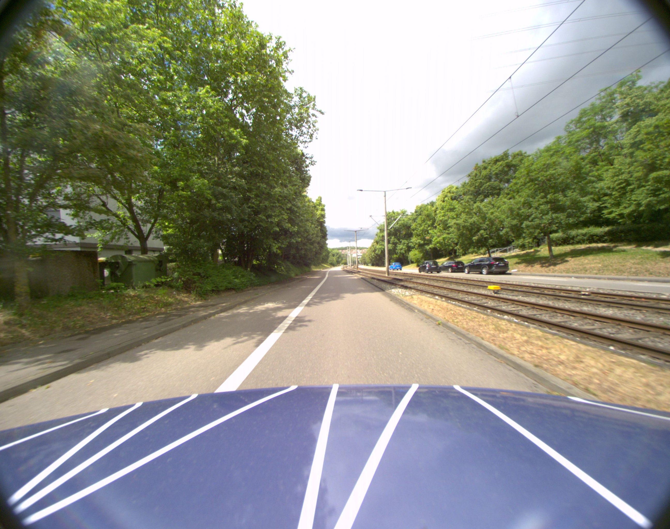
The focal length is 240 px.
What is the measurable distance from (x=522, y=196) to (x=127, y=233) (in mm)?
28843

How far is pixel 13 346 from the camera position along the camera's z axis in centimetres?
465

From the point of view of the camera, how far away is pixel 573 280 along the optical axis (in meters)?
14.6

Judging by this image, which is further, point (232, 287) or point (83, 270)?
point (232, 287)

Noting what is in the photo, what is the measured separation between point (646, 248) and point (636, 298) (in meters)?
18.1

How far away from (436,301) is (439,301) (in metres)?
0.62

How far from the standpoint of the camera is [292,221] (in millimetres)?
19063

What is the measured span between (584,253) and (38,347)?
115 ft

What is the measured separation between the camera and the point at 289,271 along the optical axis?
3130 cm

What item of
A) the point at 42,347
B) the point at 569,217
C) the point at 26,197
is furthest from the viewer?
the point at 569,217

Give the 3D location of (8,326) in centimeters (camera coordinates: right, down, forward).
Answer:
(-688, 124, 494)

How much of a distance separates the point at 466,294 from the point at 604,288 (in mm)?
6273

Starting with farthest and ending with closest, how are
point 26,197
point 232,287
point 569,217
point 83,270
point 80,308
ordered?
point 569,217, point 232,287, point 83,270, point 80,308, point 26,197

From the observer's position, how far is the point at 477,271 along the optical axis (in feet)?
75.6

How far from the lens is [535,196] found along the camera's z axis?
808 inches

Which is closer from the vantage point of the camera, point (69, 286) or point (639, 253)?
point (69, 286)

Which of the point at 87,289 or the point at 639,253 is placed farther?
the point at 639,253

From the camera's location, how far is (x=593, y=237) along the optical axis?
76.8ft

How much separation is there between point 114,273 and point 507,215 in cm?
2871

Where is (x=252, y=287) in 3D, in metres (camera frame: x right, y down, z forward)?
(-5.90, 1.46, 16.52)

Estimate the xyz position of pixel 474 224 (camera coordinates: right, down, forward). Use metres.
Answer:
(16.93, -5.22, 28.87)

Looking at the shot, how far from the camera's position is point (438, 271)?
86.4 feet

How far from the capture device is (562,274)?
17612 millimetres
